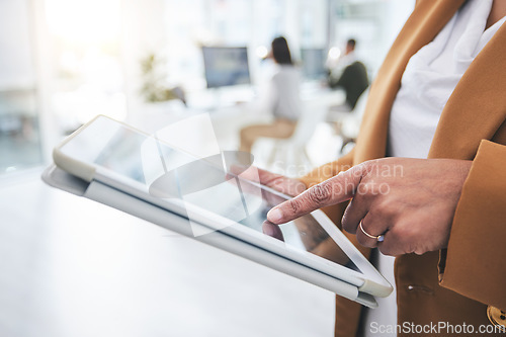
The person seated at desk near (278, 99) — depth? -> Approx. 4.52 m
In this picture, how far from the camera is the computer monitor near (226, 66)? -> Approx. 4.82 m
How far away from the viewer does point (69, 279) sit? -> Approx. 2.60 m
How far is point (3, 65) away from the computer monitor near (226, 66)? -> Approx. 2.04 m
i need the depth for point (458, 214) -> Approx. 0.70 m
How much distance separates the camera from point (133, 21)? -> Approx. 5.43 m
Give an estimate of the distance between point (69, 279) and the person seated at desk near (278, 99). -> Approx. 2.59 m
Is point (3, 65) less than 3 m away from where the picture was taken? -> No
